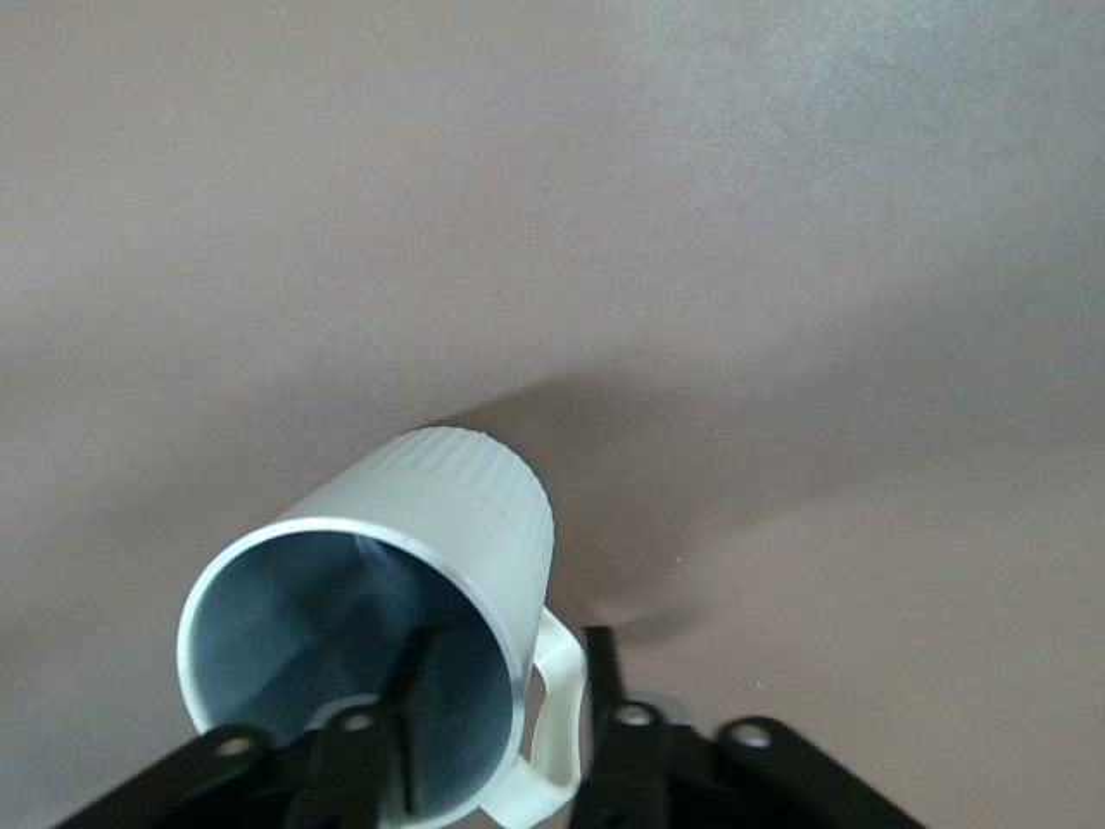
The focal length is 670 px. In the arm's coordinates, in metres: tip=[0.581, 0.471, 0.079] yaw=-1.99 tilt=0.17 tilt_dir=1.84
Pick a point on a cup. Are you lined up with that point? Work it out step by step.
Cup: at (442, 518)
Going straight down, the gripper lands at: (528, 612)
Gap right in the picture: about -0.017 m
Gap up in the picture: about 0.035 m
Picture right, in the arm's axes = (cos(yaw), sin(yaw)) = (cos(-1.99), sin(-1.99)) = (-0.407, -0.913)
Picture up, in the arm's axes = (-sin(yaw), cos(yaw)) = (0.913, -0.407)
Move = gap right * picture right + gap up * picture up = -0.017 * (-0.407, -0.913) + 0.035 * (0.913, -0.407) = (0.039, 0.001) m
Target = tip + move = (0.581, 0.471) + (0.039, 0.001) = (0.620, 0.472) m
Length of the move = sqrt(0.039^2 + 0.001^2) = 0.039 m
Lined up (within 0.02 m)? 0.039 >= 0.02, so no
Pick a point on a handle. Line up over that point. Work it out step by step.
Handle: at (556, 691)
Going straight down, the gripper lands at: (528, 612)
Gap right in the picture: about 0.005 m
Gap up in the picture: about -0.040 m
Picture right, in the arm's axes = (cos(yaw), sin(yaw)) = (cos(-1.99), sin(-1.99)) = (-0.407, -0.913)
Picture up, in the arm's axes = (-sin(yaw), cos(yaw)) = (0.913, -0.407)
Move = gap right * picture right + gap up * picture up = 0.005 * (-0.407, -0.913) + (-0.040) * (0.913, -0.407) = (-0.039, 0.012) m
Target = tip + move = (0.581, 0.471) + (-0.039, 0.012) = (0.542, 0.483) m
Length of the move = sqrt((-0.039)^2 + 0.012^2) = 0.041 m
Lined up before the move (within 0.02 m)? 0.041 >= 0.02, so no
